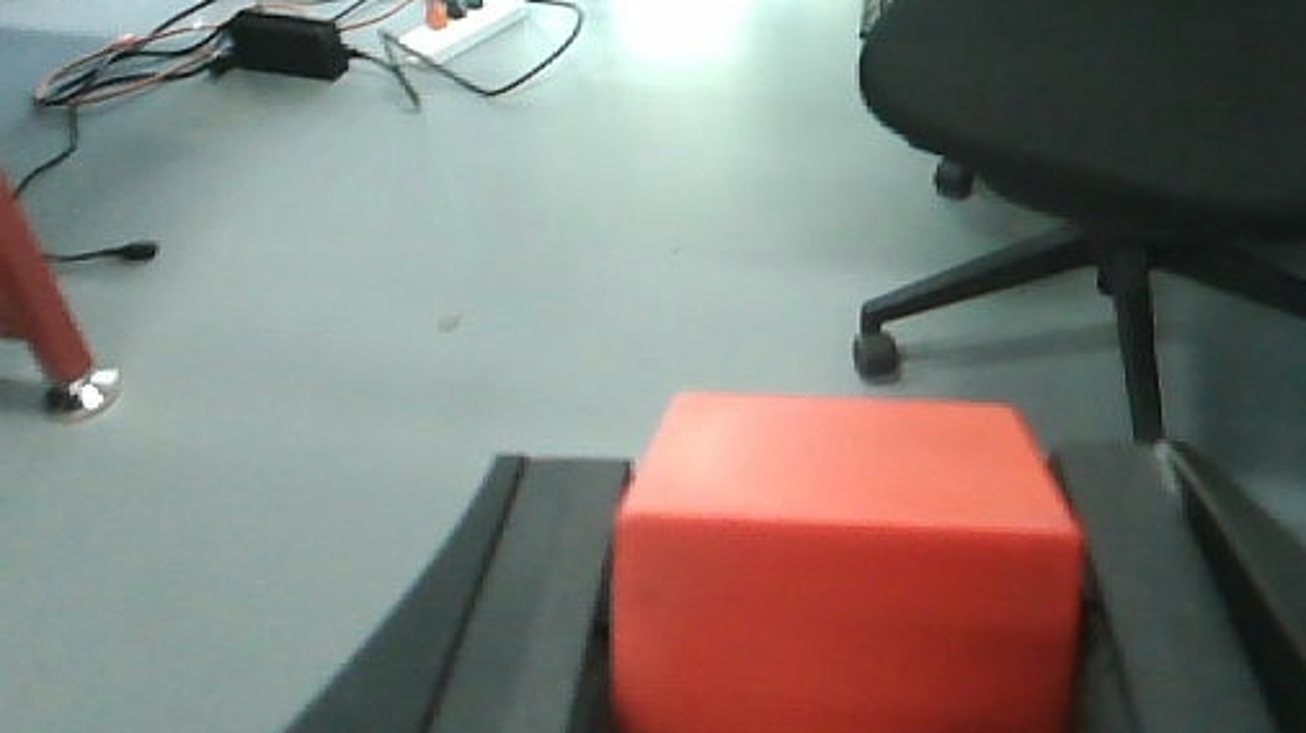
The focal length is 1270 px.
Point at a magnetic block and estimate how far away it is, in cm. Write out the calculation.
Position in the image: (853, 571)
Opposite edges: (612, 622), (1077, 622)
Apparent size = 1077 - 612 = 465 px
Actual size ≈ 3.2 cm
Depth = focal length · actual size / apparent size = 1270 · 3.2 / 465 = 8.7 cm
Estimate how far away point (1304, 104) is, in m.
1.131
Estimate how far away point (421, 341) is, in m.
1.544
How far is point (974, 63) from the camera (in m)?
1.189
